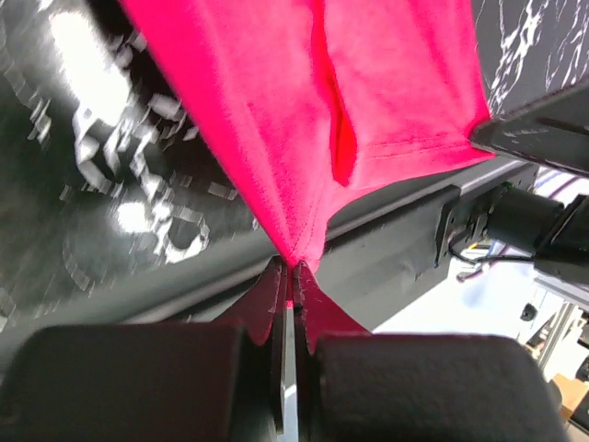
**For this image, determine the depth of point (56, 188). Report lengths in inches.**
5.7 inches.

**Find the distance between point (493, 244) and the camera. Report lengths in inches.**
17.3 inches.

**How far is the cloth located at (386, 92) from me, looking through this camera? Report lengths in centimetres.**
21.2 centimetres.

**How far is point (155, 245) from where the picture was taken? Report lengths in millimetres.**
180 millimetres.

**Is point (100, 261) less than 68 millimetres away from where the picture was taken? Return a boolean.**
False

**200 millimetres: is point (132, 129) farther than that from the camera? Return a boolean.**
False

